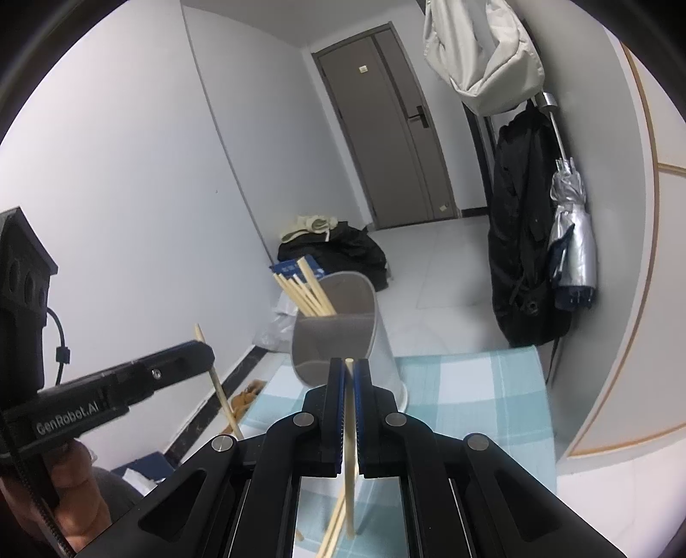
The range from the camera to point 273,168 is 1471 millimeters.
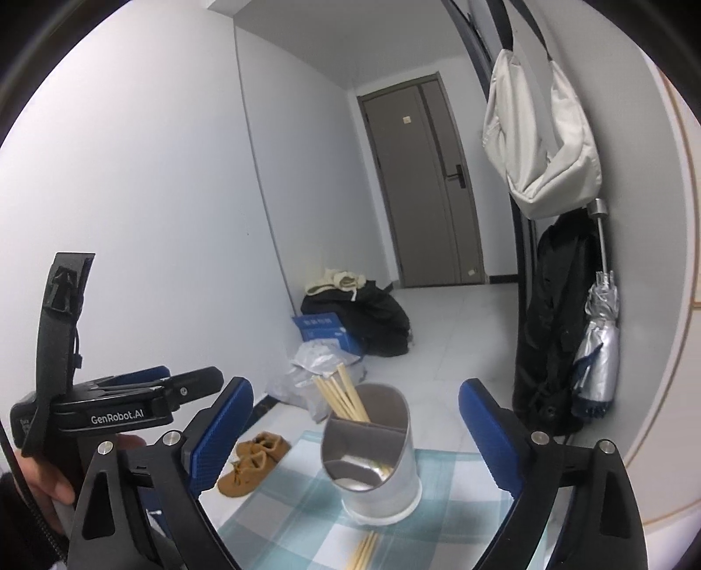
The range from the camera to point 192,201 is 932 millimeters.
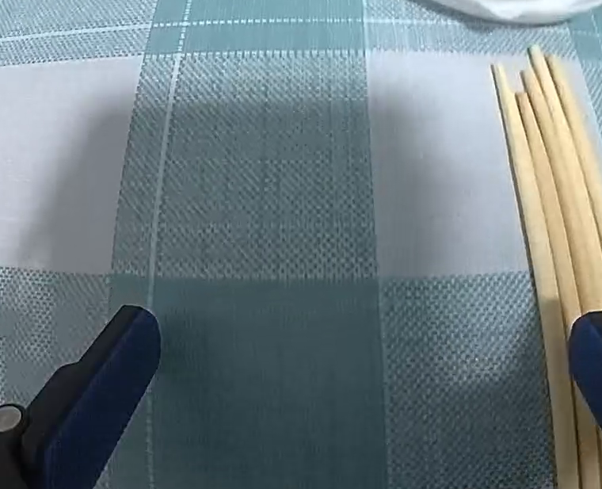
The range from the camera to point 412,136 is 133 millimeters.
